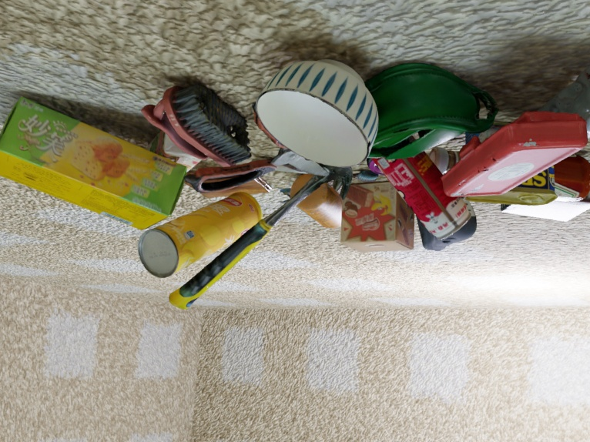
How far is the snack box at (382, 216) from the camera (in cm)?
110.0
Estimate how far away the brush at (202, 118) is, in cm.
77.9
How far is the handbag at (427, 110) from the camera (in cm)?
71.9
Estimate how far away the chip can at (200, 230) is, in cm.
103.0
